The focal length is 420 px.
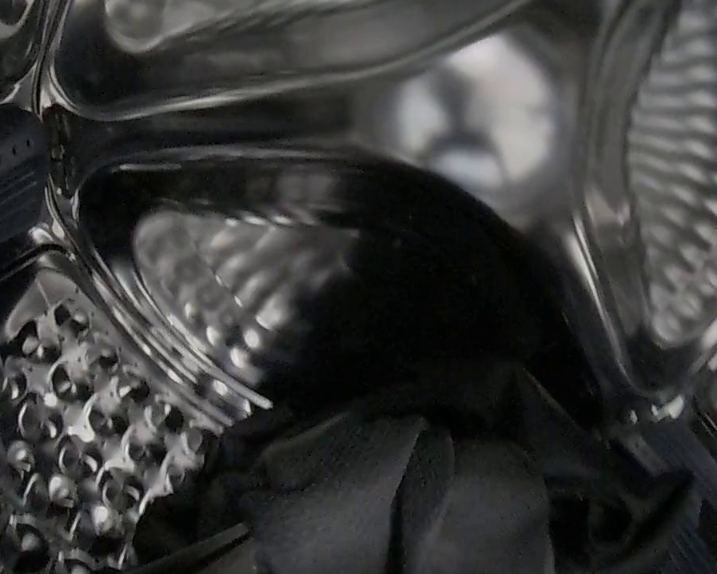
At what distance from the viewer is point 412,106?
0.181 m

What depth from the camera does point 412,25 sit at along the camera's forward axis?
0.163 m

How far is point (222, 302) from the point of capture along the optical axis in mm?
265

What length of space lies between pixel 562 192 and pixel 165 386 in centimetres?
26.2

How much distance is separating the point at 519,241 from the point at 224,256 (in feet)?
0.551

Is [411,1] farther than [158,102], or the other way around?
[158,102]

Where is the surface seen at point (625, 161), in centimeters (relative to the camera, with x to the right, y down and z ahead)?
(12.8, -6.5, 17.2)

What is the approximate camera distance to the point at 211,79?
200 mm

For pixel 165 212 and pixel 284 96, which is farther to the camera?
pixel 165 212

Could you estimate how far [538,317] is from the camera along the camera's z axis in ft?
0.750

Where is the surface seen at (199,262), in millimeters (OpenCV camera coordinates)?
(-96, -15, 254)

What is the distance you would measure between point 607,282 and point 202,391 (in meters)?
0.269

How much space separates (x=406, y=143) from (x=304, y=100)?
0.052 m

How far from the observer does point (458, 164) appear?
190mm

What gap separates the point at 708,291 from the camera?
22.1 cm

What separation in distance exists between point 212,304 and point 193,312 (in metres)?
0.015

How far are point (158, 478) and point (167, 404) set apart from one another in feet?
0.159

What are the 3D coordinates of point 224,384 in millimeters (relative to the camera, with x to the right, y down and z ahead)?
(-94, 65, 289)

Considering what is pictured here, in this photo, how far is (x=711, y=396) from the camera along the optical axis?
22.3 centimetres

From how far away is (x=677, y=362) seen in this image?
24.0 centimetres
